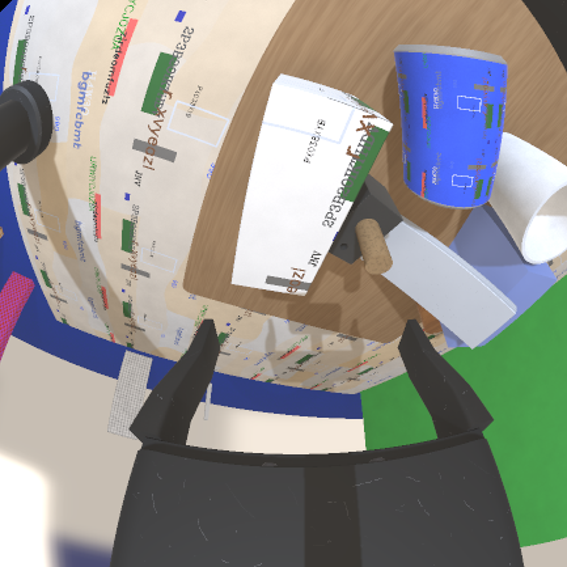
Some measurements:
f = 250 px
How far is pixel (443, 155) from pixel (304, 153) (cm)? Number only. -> 8.9
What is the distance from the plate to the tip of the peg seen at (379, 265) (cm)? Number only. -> 3.9
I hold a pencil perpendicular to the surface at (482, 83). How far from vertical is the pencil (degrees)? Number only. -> 2
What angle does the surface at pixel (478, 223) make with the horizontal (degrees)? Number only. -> 90
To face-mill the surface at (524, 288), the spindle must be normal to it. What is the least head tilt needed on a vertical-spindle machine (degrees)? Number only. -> 0
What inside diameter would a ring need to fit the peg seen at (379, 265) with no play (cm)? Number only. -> 1.9
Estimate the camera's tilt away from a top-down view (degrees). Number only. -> 50
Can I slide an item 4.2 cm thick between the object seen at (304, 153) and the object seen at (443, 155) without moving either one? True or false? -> False
